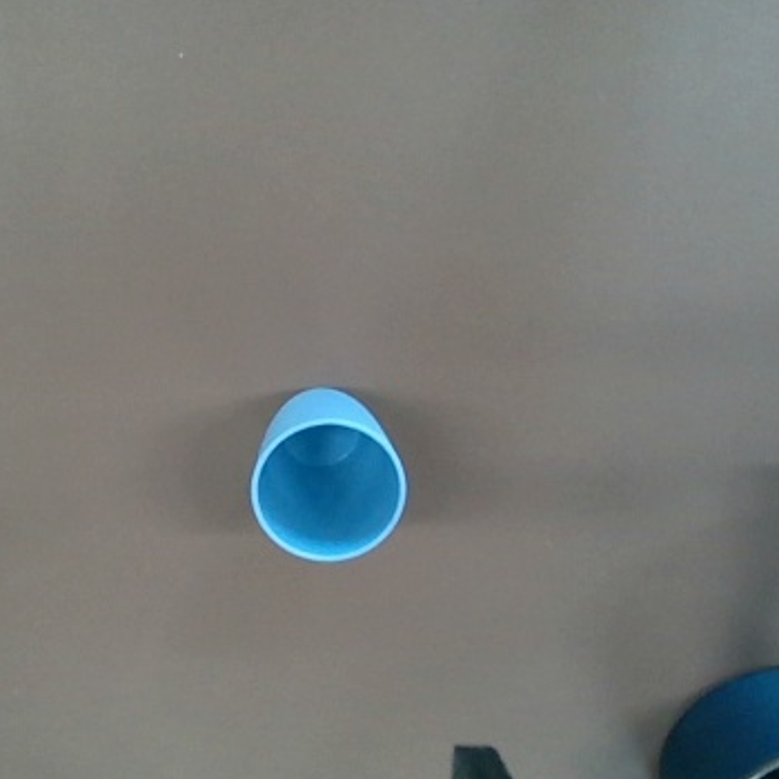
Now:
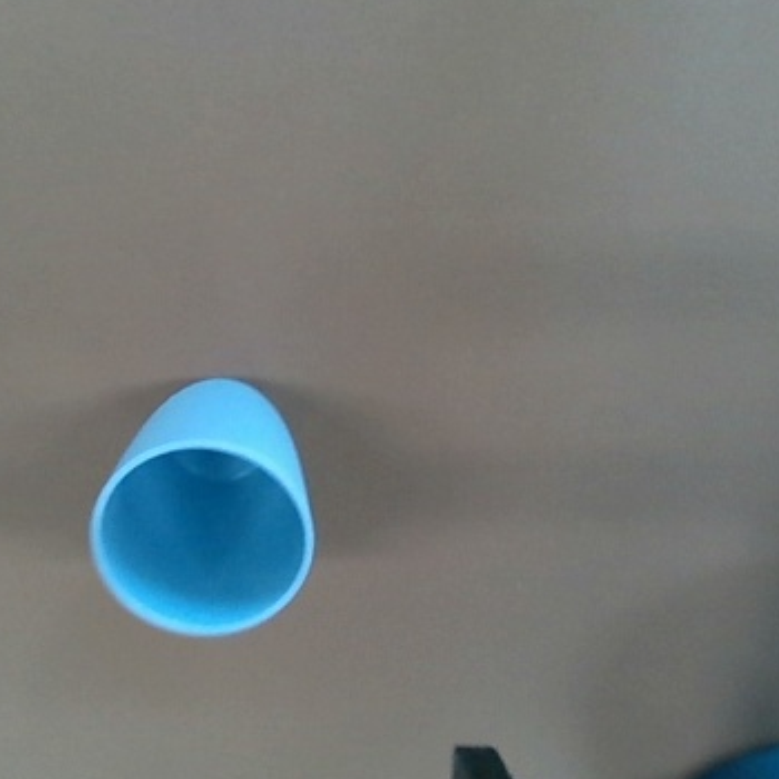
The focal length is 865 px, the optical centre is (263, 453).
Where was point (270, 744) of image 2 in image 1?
[355, 682]
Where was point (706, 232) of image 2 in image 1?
[672, 271]
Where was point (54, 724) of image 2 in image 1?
[184, 669]
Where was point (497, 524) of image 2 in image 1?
[529, 494]
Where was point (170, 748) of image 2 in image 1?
[276, 688]
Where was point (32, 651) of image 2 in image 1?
[170, 608]
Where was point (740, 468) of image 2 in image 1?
[711, 446]
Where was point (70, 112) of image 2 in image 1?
[216, 200]
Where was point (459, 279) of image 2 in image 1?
[495, 310]
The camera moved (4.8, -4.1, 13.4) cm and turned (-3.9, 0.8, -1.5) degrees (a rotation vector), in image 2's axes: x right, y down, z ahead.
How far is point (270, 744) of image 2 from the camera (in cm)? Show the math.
In image 1: (355, 682)
Lens distortion: small
Corrected for the turn = (355, 682) rotated by (3.9, -0.8, 1.5) degrees = (336, 622)
Disparity in y = 622 - 744 = -122 px
Pixels from centre = 622 - 453 = 169 px
Depth = (focal length * move down - pixels from centre * move ahead) / disparity = (865 * (-4.1) - 169 * 13.4) / (-122) = (-3546.5 - 2264.6) / (-122) = -5811.1 / (-122) = 47.6 cm
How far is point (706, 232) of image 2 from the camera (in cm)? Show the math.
In image 1: (672, 271)
Lens distortion: small
Corrected for the turn = (672, 271) rotated by (3.9, -0.8, 1.5) degrees = (669, 221)
Disparity in x = 669 - 706 = -37 px
Pixels from centre = 669 - 263 = 406 px
Depth = (focal length * move right - pixels from centre * move ahead) / disparity = (865 * 4.8 - 406 * 13.4) / (-37) = (4152 - 5440.4) / (-37) = -1288.4 / (-37) = 34.8 cm
